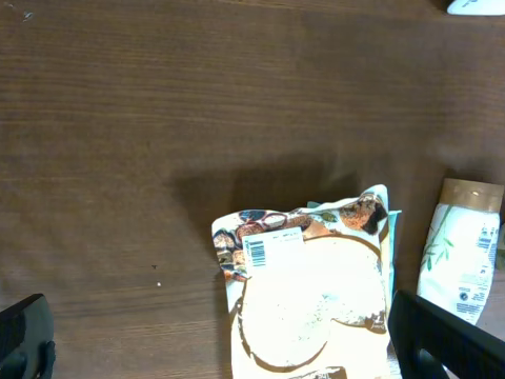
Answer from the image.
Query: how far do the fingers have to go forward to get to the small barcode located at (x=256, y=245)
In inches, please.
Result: 6.3
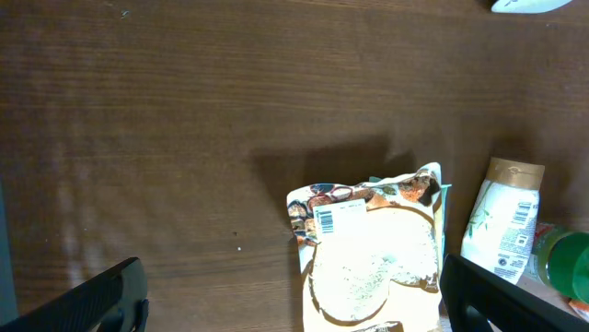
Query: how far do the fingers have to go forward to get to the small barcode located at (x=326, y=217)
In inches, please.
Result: 6.3
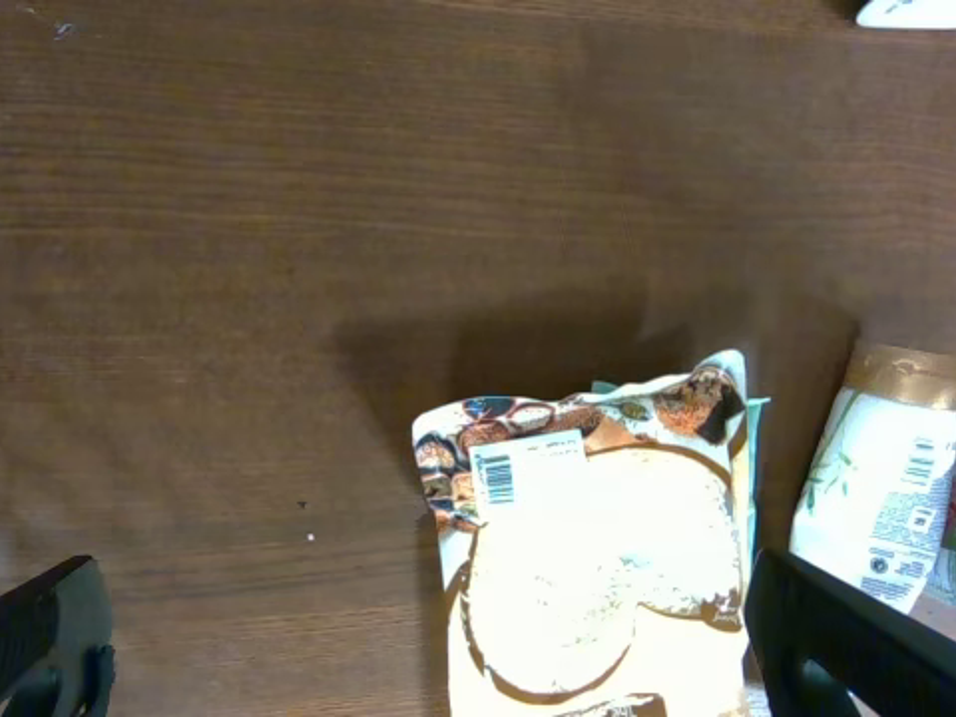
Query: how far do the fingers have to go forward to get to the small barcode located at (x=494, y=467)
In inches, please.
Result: 6.3
